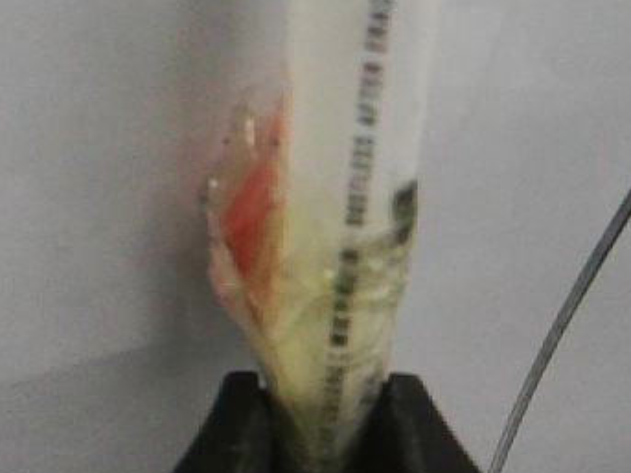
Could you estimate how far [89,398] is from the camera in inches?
5.43

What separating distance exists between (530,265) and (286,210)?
0.081 metres

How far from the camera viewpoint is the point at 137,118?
106 millimetres

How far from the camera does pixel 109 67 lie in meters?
0.100

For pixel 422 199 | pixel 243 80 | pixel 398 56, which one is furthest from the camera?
pixel 422 199

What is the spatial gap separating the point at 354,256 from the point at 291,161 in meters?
0.012

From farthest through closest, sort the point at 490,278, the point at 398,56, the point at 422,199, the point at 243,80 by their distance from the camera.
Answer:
1. the point at 490,278
2. the point at 422,199
3. the point at 243,80
4. the point at 398,56

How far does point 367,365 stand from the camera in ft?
0.331

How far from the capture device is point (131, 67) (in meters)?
0.101

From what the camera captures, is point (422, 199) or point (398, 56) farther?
point (422, 199)

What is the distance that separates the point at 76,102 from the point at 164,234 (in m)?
0.025

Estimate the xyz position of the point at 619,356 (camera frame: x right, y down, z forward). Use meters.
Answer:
(0.067, 0.026, 0.203)

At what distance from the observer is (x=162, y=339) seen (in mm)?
135

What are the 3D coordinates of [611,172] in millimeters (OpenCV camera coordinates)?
(50, -11, 153)

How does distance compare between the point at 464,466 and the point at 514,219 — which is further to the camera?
the point at 514,219

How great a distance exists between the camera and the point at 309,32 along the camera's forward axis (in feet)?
0.273

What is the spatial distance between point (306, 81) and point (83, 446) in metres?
0.084

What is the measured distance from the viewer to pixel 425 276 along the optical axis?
0.151 meters

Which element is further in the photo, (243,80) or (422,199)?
(422,199)

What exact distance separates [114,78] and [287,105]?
0.023 m

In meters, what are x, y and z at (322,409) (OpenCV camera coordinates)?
(0.001, 0.019, 0.103)

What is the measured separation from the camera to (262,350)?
4.11 inches

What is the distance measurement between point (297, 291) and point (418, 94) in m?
0.029
